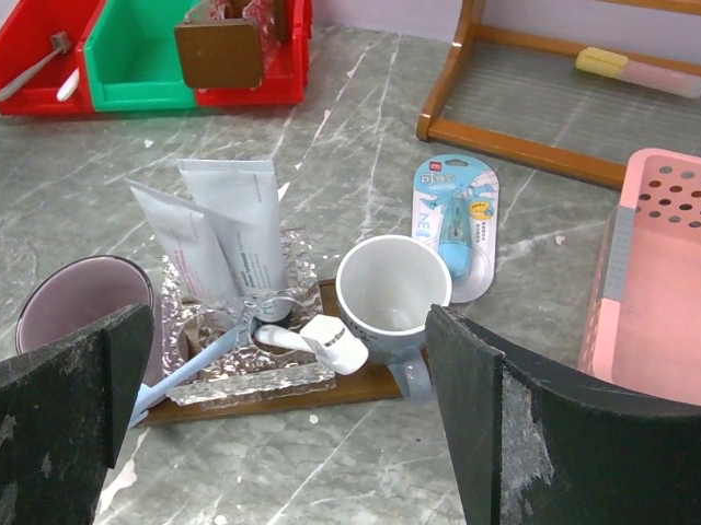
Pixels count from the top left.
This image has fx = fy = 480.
Along the approach direction, how far must the gripper still advance to reach the tray seen at (673,336)?
Answer: 10.8 centimeters.
Are your fingers closer to the purple cup or the white mug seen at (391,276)?
Answer: The white mug.
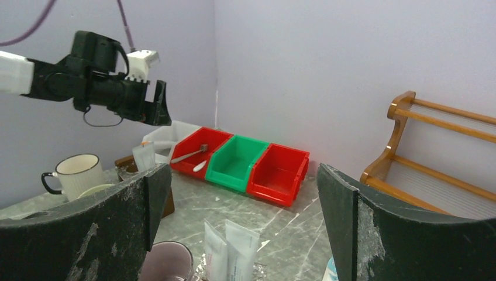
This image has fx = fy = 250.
Along the approach direction, how far must the gripper still advance to reach the white tube seen at (241,238)?
Answer: 3.0 centimeters.
